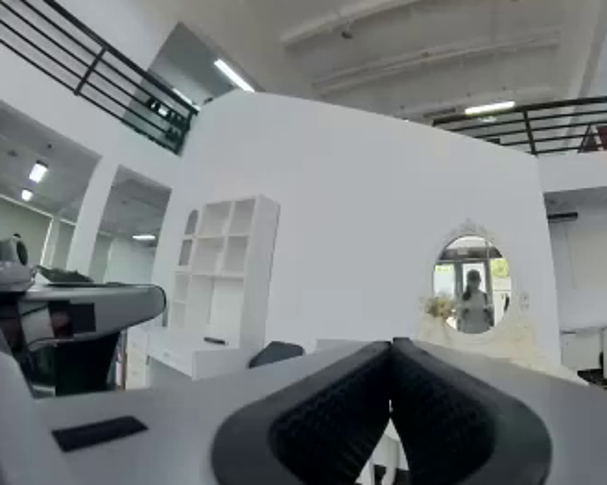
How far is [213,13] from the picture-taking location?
12.484 feet

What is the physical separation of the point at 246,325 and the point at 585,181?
11.738 feet

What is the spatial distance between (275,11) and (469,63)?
12.946ft

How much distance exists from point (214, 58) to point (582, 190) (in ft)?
19.398

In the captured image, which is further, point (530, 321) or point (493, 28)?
point (493, 28)

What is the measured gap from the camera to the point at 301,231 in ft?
7.010

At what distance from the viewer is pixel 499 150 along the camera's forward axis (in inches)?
54.54

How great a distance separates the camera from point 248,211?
223.1 cm

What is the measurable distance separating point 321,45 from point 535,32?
423.7 centimetres

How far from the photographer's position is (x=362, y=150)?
197.6 cm

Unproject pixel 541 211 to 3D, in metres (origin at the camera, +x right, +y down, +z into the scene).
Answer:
(1.298, -0.146, 1.170)

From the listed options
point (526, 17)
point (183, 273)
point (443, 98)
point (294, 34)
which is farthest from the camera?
point (443, 98)

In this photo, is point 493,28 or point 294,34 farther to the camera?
point 294,34

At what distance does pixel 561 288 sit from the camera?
2830 mm

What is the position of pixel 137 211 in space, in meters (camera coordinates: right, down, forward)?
(-3.081, -0.504, 5.096)

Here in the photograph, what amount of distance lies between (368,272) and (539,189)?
1179 millimetres

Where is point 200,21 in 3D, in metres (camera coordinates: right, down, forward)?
(-1.842, -3.332, 3.693)

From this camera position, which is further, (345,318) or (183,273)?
(183,273)

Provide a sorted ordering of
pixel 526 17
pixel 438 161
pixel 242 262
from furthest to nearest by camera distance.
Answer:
1. pixel 526 17
2. pixel 242 262
3. pixel 438 161

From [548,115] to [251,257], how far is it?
3.885 meters

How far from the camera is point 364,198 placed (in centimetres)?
187.2

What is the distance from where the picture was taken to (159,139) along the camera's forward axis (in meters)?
3.810

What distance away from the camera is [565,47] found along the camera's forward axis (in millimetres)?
2775
